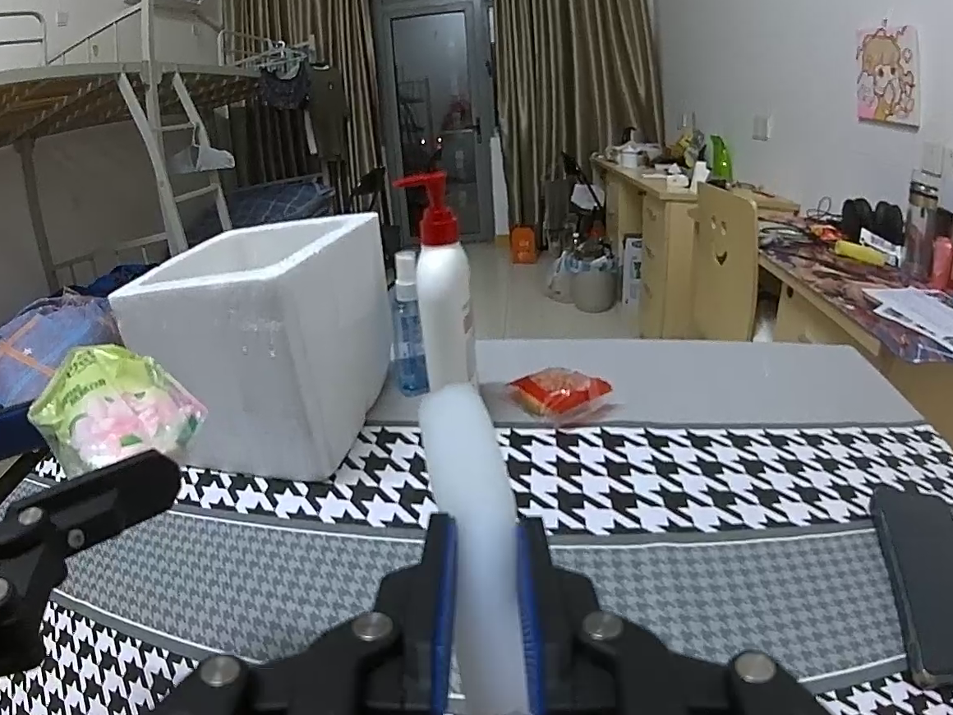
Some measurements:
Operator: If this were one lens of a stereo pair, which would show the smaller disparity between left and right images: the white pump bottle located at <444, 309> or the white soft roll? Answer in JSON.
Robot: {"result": "the white pump bottle"}
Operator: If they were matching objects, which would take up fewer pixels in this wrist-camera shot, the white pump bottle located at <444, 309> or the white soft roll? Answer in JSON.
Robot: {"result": "the white pump bottle"}
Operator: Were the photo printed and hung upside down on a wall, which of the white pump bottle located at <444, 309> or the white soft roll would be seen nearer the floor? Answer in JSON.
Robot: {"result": "the white pump bottle"}
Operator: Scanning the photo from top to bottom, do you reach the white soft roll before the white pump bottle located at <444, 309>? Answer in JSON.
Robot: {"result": "no"}
